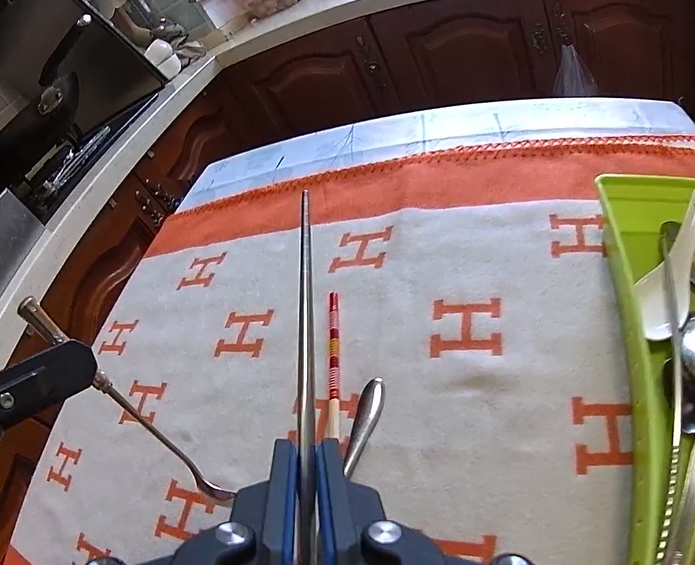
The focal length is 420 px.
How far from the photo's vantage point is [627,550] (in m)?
0.14

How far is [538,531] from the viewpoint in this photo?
0.16 meters

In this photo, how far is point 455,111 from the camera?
45.4 centimetres

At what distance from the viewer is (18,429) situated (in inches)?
14.30

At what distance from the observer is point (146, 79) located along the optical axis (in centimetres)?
78.5

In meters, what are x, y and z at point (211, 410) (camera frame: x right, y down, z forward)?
(-0.099, 0.092, 0.282)

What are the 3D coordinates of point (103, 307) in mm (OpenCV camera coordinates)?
(-351, 27, 530)

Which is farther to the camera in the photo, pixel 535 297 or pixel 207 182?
pixel 207 182

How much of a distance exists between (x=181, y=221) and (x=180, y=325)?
0.19 meters

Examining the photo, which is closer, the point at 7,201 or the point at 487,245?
the point at 487,245

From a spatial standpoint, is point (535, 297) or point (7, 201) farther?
point (7, 201)

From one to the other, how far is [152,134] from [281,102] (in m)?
0.37

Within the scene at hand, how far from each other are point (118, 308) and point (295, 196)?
9.43 inches

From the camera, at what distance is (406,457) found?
213mm

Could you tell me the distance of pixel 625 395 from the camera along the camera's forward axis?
0.621ft

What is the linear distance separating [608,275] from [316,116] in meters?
0.82

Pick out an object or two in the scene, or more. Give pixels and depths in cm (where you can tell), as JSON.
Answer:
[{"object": "red-and-cream chopstick", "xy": [335, 355], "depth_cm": 27.5}, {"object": "long metal chopstick", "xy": [307, 295]}, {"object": "green tray", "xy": [610, 227], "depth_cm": 22.0}, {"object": "fork", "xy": [145, 426]}, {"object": "orange-and-cream cloth", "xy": [466, 416], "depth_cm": 21.8}, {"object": "metal spoon", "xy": [368, 416], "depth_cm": 23.7}]

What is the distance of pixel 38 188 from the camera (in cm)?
53.8
